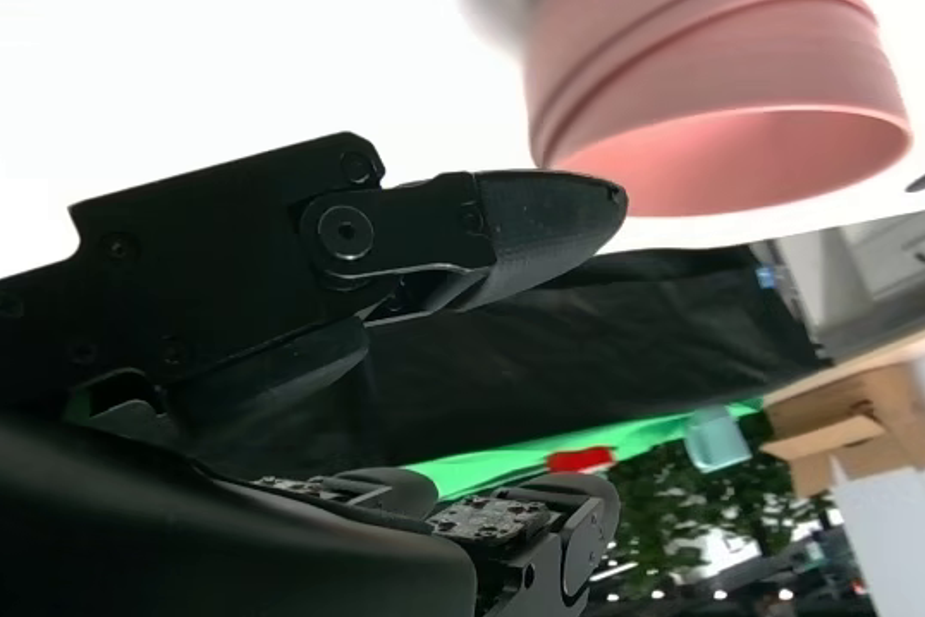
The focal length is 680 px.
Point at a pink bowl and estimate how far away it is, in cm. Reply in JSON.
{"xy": [747, 95], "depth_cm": 17.9}
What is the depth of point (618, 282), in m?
0.99
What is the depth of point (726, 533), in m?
3.87
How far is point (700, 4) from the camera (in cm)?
18.4
